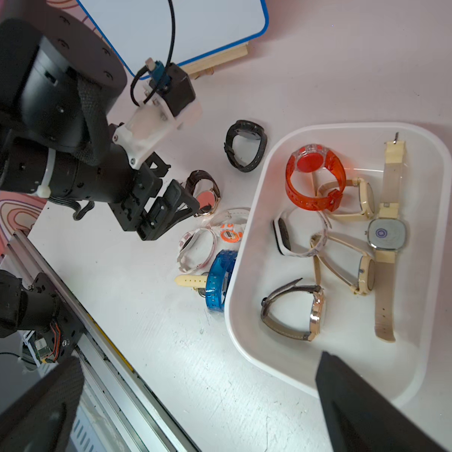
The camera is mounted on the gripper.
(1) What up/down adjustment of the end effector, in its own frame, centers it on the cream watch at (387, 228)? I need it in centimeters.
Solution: In the gripper's own frame, the vertical correction needed to align with the cream watch at (387, 228) is 3.6 cm down.
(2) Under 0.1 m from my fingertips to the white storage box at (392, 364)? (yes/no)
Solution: no
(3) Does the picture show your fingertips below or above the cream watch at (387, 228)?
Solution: The fingertips appear below the cream watch at (387, 228) in the picture.
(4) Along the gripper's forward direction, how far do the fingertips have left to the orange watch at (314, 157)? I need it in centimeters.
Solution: 24.6 cm ahead.
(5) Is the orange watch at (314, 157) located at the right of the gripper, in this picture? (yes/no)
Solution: yes
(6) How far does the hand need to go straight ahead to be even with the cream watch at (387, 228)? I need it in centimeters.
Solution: About 18.0 cm, forward only.
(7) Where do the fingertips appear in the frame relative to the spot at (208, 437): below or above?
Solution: In the frame, the fingertips are above the spot at (208, 437).
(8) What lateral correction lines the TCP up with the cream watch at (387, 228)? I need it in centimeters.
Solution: Approximately 19.5 cm to the right.
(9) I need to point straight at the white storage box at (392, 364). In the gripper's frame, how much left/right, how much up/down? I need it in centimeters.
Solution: Move 17.7 cm to the right and 12.8 cm down.
